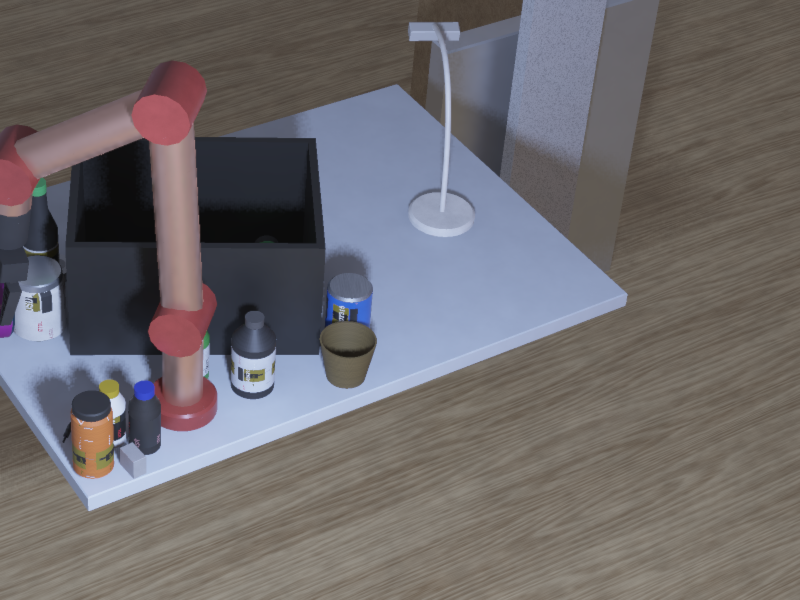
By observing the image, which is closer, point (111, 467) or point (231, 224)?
point (111, 467)

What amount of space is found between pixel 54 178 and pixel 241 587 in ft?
4.750

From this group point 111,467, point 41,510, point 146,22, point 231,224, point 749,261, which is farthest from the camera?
point 146,22

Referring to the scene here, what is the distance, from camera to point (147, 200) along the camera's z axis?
325.2 cm

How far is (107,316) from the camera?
9.960 feet

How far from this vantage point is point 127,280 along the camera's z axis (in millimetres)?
2993

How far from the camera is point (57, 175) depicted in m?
4.852

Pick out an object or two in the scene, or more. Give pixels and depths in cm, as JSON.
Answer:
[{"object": "bottle", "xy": [145, 418], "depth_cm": 287.0}, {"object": "jar", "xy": [41, 301], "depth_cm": 304.2}]

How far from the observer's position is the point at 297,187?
326.1 cm

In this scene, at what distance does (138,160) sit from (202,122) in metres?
1.900

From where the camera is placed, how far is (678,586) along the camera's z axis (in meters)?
3.926

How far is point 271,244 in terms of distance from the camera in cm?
298.5

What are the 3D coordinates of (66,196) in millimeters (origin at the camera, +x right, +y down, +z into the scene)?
(-591, -184, 3404)

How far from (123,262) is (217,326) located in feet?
0.642

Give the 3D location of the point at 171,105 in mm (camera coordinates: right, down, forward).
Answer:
(-308, -262, 2590)

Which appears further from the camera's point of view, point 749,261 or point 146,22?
point 146,22

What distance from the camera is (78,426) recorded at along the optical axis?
280.1 centimetres

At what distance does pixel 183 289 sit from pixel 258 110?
7.828 feet
